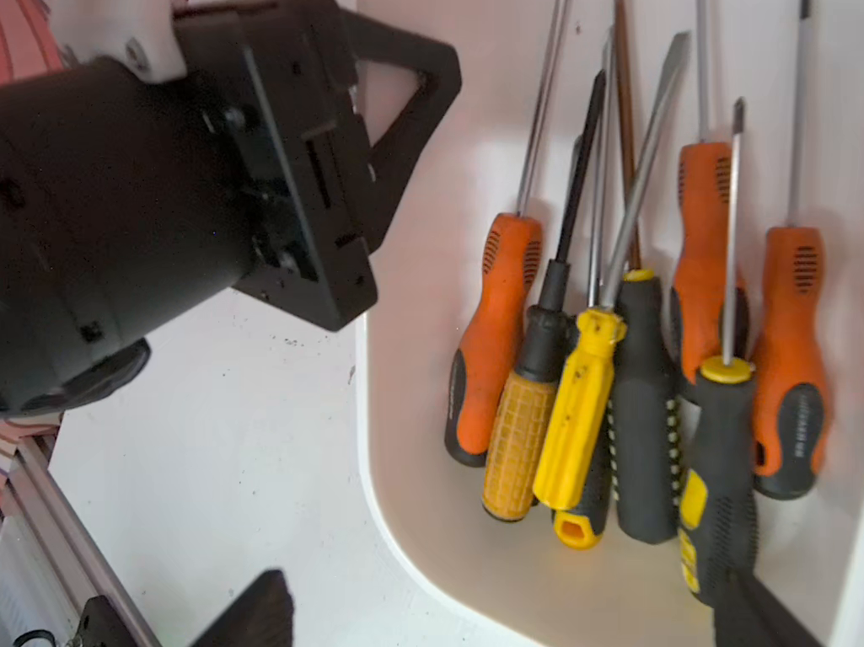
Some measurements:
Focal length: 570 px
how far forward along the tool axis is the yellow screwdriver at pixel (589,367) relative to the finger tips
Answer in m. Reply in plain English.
Measured along the approach axis, the fingertips are short of the yellow screwdriver at pixel (589,367) by 0.109 meters.

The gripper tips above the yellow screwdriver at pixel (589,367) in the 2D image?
No.

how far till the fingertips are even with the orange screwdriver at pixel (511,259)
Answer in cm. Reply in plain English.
Depth-wise, along the approach, the orange screwdriver at pixel (511,259) lies in front of the fingers by 15.0 centimeters.

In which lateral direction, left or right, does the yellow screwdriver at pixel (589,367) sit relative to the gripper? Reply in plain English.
Horizontally, the yellow screwdriver at pixel (589,367) is offset from the gripper to the right.

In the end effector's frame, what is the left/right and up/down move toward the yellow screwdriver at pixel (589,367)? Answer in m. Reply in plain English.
To center the yellow screwdriver at pixel (589,367) on the tool axis, the gripper moves 0.025 meters to the right and 0.032 meters down.

